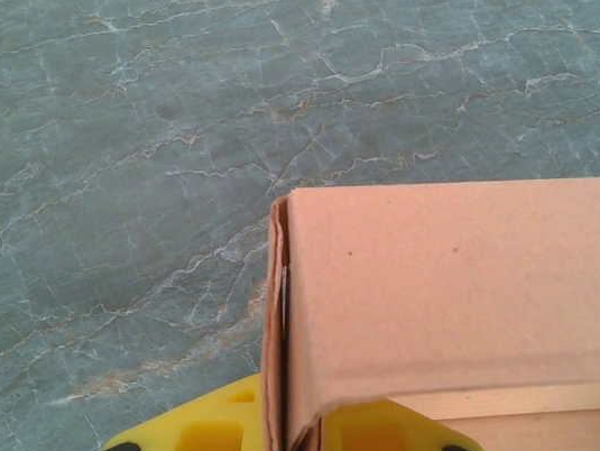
Operator: Quick one: depth of pixel 65,143?
1) 0.390 metres 2) 0.233 metres
Robot: 2)
Operator: Which one is deeper in the image, pixel 116,154 or pixel 342,214?
1) pixel 342,214 2) pixel 116,154
Robot: 2)
Operator: Find the distance between pixel 65,143 and pixel 342,214.
1) 0.217 metres 2) 0.478 metres 3) 0.322 metres 4) 0.709 metres
Robot: 1)
Operator: Looking at this photo, would you say pixel 348,196 is nearer to the camera than pixel 167,204?
1) Yes 2) No
Robot: 1)
Operator: Estimate depth: pixel 322,154.
1) 0.247 metres 2) 0.136 metres
Robot: 1)
Operator: Depth to pixel 201,380, please.
1) 0.132 metres 2) 0.196 metres
Robot: 2)
Operator: What is the true 3D distance from pixel 167,204 to pixel 116,154?
1) 0.015 metres 2) 0.025 metres 3) 0.042 metres 4) 0.069 metres
Robot: 3)
